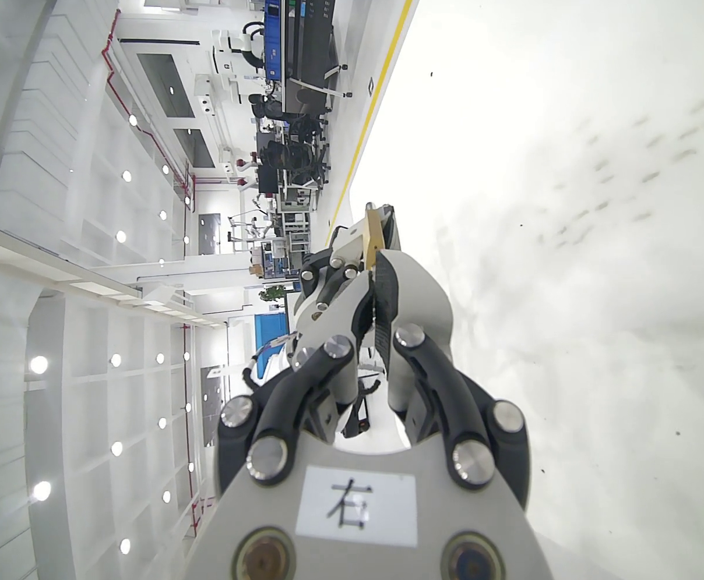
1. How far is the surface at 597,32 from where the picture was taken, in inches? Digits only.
5.3
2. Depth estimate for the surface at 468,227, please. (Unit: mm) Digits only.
276
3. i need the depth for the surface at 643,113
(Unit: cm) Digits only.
12.5
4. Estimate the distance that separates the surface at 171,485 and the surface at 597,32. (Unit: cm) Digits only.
650.5
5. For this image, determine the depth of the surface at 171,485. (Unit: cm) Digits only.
468.4
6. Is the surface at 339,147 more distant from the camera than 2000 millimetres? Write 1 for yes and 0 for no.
1
